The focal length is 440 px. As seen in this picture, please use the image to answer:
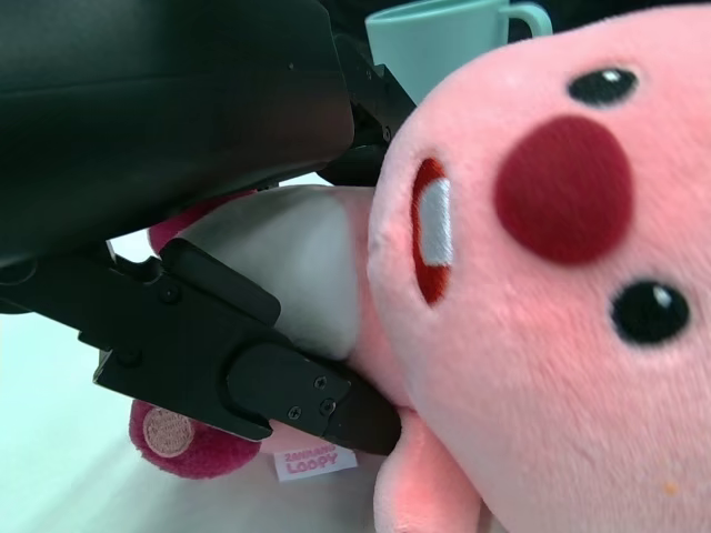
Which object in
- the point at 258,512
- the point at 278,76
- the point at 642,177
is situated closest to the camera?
the point at 642,177

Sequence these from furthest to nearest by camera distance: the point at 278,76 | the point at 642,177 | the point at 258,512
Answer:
the point at 258,512
the point at 278,76
the point at 642,177

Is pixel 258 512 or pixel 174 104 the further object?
pixel 258 512

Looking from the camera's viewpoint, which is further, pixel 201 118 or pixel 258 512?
pixel 258 512

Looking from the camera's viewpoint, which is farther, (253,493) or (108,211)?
(253,493)

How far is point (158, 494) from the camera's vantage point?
129 millimetres

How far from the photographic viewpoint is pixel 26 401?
6.76 inches

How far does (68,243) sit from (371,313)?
0.195 feet

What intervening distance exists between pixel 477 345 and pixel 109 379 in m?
0.06

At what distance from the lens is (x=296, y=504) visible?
0.12 m

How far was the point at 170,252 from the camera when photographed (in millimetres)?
80

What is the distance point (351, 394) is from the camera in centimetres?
9.9

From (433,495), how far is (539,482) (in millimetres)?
34

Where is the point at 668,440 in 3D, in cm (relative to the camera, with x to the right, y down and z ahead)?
(3.6, 2.1, 5.2)

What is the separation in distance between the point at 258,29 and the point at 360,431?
8.4 cm

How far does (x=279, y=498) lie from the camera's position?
122mm

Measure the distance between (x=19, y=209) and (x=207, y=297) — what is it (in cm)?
3.3

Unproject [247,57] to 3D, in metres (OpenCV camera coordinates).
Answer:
(-0.018, -0.034, 0.070)

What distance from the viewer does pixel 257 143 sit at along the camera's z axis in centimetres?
7.2

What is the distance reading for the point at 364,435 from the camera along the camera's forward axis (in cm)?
10.1

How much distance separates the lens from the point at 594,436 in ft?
0.18

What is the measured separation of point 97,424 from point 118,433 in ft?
0.04

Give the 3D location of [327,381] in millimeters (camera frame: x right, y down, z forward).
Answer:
(-7, 25, 95)
